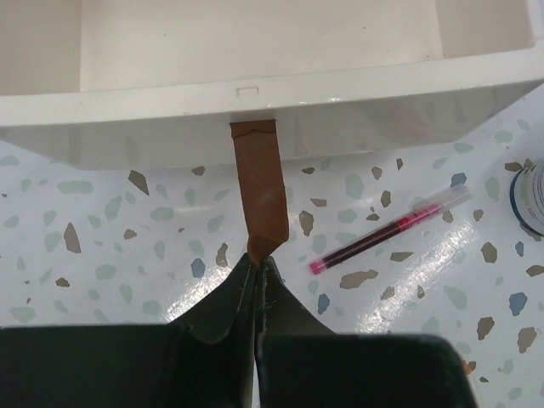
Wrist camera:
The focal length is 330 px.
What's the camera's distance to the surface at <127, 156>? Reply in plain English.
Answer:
It's roughly 17 centimeters from the lens.
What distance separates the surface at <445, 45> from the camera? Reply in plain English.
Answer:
It's roughly 20 centimeters from the lens.
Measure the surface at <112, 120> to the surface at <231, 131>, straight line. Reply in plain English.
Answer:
~4 centimeters
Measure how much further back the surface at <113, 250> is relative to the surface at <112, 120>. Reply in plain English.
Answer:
It's 15 centimeters deeper.
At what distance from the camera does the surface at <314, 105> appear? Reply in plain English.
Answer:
Its depth is about 12 centimeters.
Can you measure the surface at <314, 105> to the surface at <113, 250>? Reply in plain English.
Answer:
My estimate is 23 centimeters.
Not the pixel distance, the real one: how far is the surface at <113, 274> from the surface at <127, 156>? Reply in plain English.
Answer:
I get 14 centimeters.
